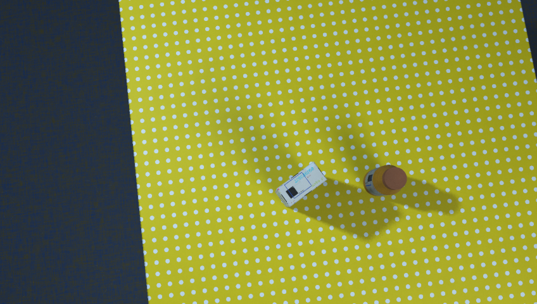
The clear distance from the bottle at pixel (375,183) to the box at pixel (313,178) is 75 mm.
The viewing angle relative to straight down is 7°.
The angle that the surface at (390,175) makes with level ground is 0°.
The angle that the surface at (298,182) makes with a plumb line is 90°.
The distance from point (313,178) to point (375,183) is 116 mm.
